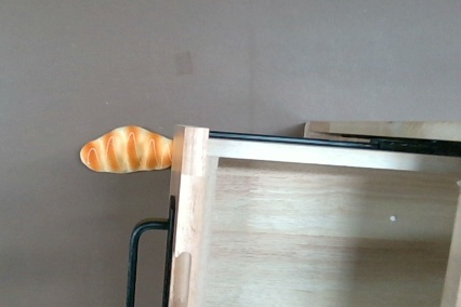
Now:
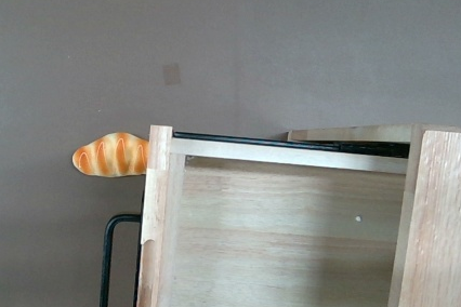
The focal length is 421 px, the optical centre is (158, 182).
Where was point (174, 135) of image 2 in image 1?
[209, 137]
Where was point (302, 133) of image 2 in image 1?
[323, 125]
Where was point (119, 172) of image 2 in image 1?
[130, 168]
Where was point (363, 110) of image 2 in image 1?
[382, 99]
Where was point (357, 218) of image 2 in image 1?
[392, 218]
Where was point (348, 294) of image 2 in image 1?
[381, 296]
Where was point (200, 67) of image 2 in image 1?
[213, 55]
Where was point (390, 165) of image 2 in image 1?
[437, 165]
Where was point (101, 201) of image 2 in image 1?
[110, 198]
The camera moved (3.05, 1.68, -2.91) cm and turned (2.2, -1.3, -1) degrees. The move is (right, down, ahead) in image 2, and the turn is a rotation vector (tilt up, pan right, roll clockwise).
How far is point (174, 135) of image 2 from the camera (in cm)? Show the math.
Match in image 1: (209, 137)
Lens distortion: small
With the camera's turn undone = (209, 137) rotated by (-2.2, 1.3, 1) degrees = (219, 154)
Disparity in x = 219 − 174 = 45 px
Pixels from centre = 219 − 158 = 61 px
Depth = (focal length × move right − pixels from centre × move ahead) ÷ disparity = (421 × 3.05 − 61 × (-2.91)) ÷ 45 = (1284.05 − (-177.51)) ÷ 45 = 1461.56 ÷ 45 = 32.5 cm
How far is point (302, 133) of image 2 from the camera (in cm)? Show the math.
Match in image 1: (323, 125)
Lens distortion: small
With the camera's turn undone = (323, 125) rotated by (-2.2, 1.3, 1) degrees = (334, 144)
Disparity in x = 334 − 302 = 32 px
Pixels from centre = 334 − 158 = 176 px
Depth = (focal length × move right − pixels from centre × move ahead) ÷ disparity = (421 × 3.05 − 176 × (-2.91)) ÷ 32 = (1284.05 − (-512.16)) ÷ 32 = 1796.21 ÷ 32 = 56.1 cm
